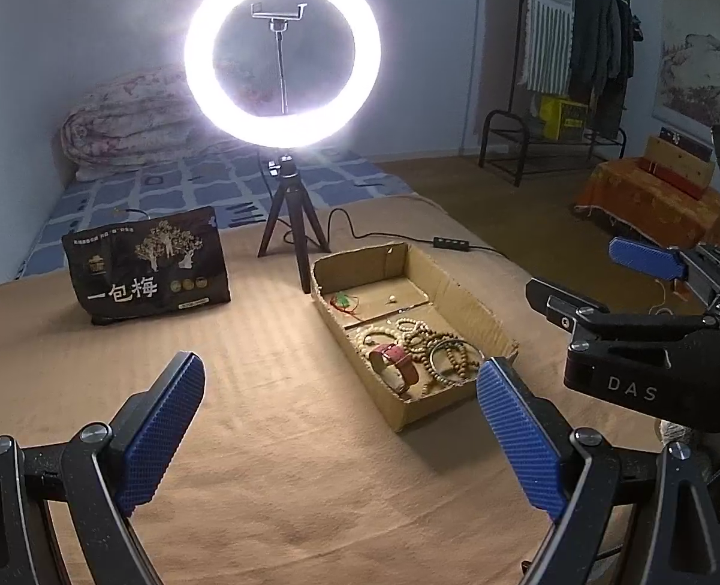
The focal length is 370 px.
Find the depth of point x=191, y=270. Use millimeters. 480 mm.
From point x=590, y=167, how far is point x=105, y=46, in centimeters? 315.6 cm.
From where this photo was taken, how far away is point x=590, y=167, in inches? 92.7 in.
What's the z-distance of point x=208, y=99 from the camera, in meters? 0.402 m.
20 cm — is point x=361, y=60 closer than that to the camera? No.
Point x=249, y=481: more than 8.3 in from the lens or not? Yes.
